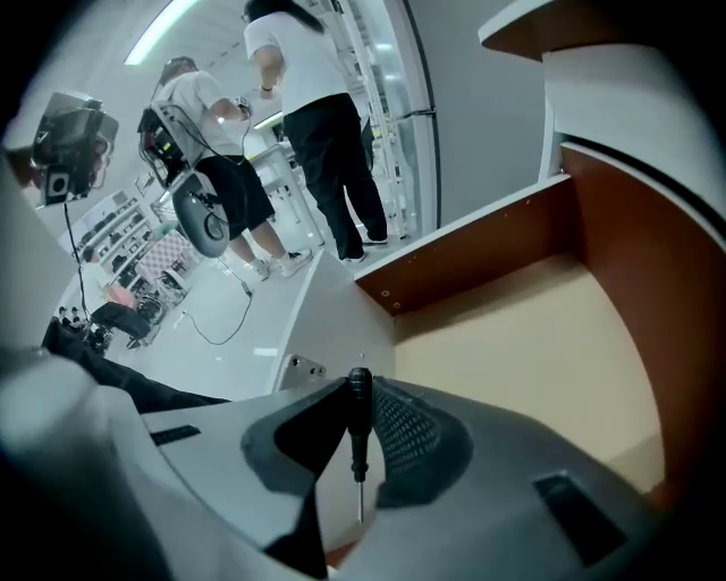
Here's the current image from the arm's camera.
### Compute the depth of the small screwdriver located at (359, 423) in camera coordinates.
10.1cm

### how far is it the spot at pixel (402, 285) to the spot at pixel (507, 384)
16.1cm

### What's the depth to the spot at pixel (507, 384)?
12.5cm

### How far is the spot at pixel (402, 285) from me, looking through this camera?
21.5cm

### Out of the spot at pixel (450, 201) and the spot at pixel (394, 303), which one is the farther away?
the spot at pixel (450, 201)

